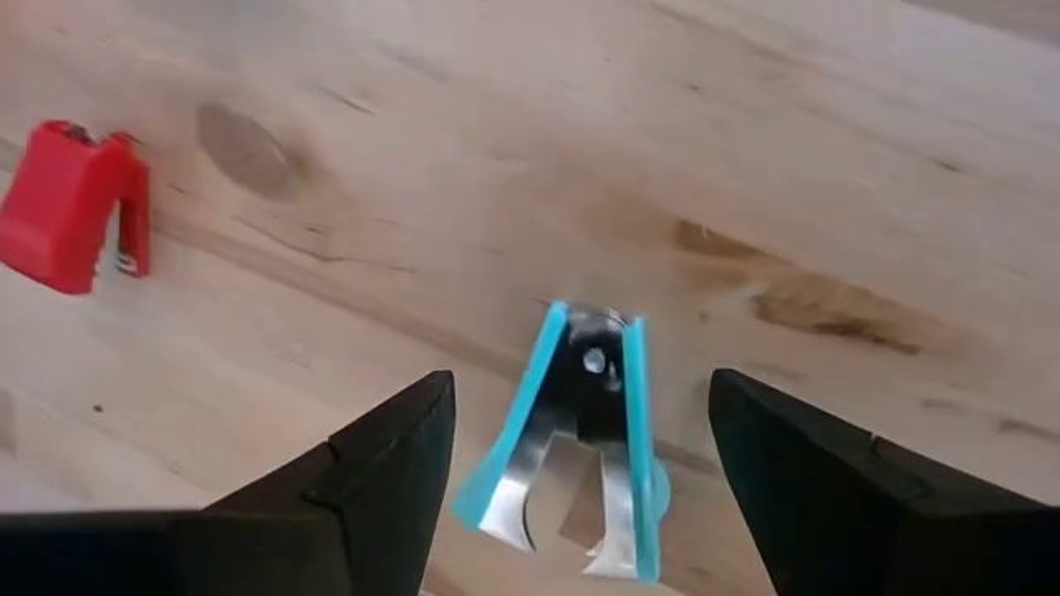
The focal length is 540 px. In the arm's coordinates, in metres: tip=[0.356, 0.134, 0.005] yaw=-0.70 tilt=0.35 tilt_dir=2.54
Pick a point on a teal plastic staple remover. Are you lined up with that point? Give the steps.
Teal plastic staple remover: pixel (583, 391)
Where the gripper would land: (603, 368)
Gap right in the image ≈ -0.004 m
Gap up in the image ≈ -0.006 m
Image right, in the arm's axes = (cos(yaw), sin(yaw)) = (cos(-0.70), sin(-0.70)) = (0.765, -0.644)
Image up, in the arm's axes = (-sin(yaw), cos(yaw)) = (0.644, 0.765)
Move = gap right * image right + gap up * image up = -0.004 * (0.765, -0.644) + (-0.006) * (0.644, 0.765) = (-0.007, -0.002) m
New position = tip + move = (0.356, 0.134) + (-0.007, -0.002) = (0.349, 0.132) m
Distance to move = sqrt((-0.007)^2 + (-0.002)^2) = 0.007 m
Lined up (within 0.02 m)? 0.007 < 0.02, so yes
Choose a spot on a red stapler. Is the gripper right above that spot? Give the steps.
Red stapler: pixel (72, 202)
Where the gripper would land: (603, 368)
Gap right in the image ≈ -0.123 m
Gap up in the image ≈ 0.033 m
Image right, in the arm's axes = (cos(yaw), sin(yaw)) = (cos(-0.70), sin(-0.70)) = (0.765, -0.644)
Image up, in the arm's axes = (-sin(yaw), cos(yaw)) = (0.644, 0.765)
Move = gap right * image right + gap up * image up = -0.123 * (0.765, -0.644) + 0.033 * (0.644, 0.765) = (-0.073, 0.104) m
New position = tip + move = (0.356, 0.134) + (-0.073, 0.104) = (0.283, 0.238) m
Distance to move = sqrt((-0.073)^2 + 0.104^2) = 0.127 m
Lined up (within 0.02 m)? 0.127 >= 0.02, so no
